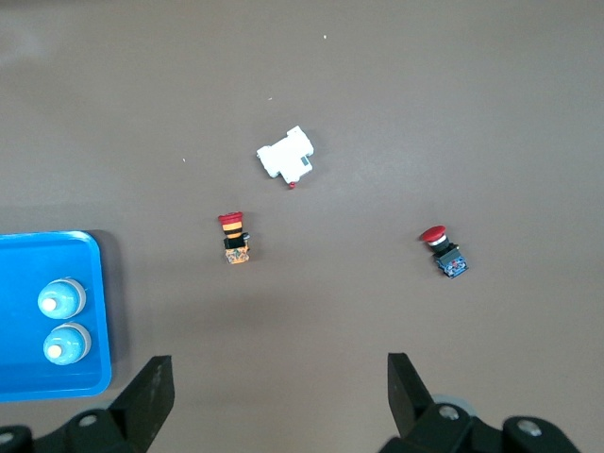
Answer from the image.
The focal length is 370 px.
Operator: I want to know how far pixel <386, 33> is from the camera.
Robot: About 56.3 cm from the camera.
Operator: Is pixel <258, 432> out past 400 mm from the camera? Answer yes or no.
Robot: yes
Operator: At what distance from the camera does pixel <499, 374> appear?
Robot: Depth: 59.5 cm.
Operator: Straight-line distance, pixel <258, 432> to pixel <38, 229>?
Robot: About 49.0 cm apart.
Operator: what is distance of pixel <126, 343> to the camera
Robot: Its depth is about 59.7 cm.
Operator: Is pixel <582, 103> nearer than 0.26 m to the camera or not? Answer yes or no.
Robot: no
